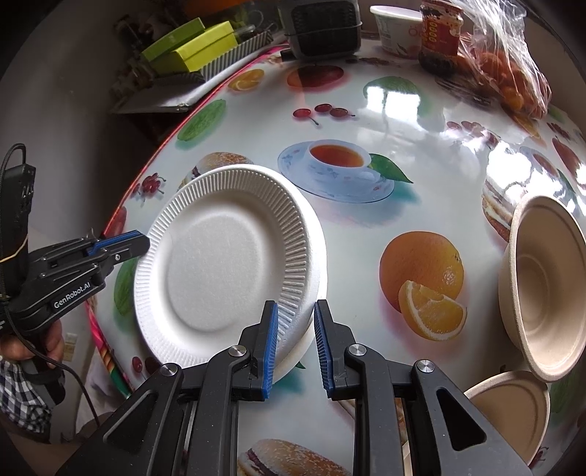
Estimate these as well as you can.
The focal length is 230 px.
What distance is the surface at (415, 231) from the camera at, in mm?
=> I'd say 150 millimeters.
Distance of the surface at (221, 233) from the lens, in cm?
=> Its depth is about 17.3 centimeters.
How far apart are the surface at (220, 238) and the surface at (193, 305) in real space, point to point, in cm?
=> Just about 5.7 centimeters.
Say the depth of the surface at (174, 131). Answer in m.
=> The surface at (174, 131) sits about 0.291 meters away.
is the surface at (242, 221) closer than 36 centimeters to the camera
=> yep
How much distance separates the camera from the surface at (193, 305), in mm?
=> It's roughly 159 millimeters from the lens.
